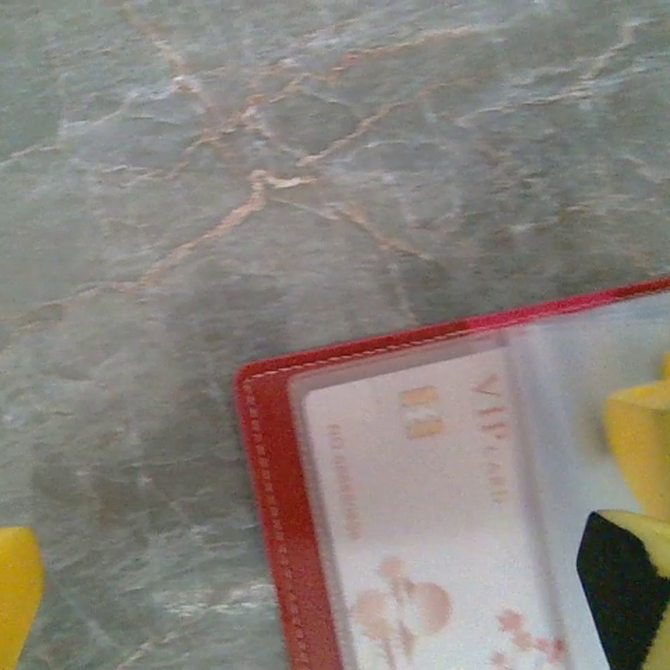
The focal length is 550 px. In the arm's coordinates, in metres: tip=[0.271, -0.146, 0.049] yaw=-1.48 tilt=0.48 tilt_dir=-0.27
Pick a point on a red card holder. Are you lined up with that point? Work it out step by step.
Red card holder: pixel (267, 401)
Going straight down, the gripper lands at: (280, 480)
Offset right in the image ~ -0.003 m
Offset up in the image ~ 0.019 m
Image right, in the arm's axes = (cos(yaw), sin(yaw)) = (cos(-1.48), sin(-1.48)) = (0.091, -0.996)
Image up, in the arm's axes = (-sin(yaw), cos(yaw)) = (0.996, 0.091)
Move = offset right * image right + offset up * image up = -0.003 * (0.091, -0.996) + 0.019 * (0.996, 0.091) = (0.019, 0.005) m
New position = tip + move = (0.271, -0.146) + (0.019, 0.005) = (0.290, -0.141) m
Distance to move = sqrt(0.019**2 + 0.005**2) = 0.01965 m
Lined up (within 0.02 m)? 0.01965 < 0.02, so yes
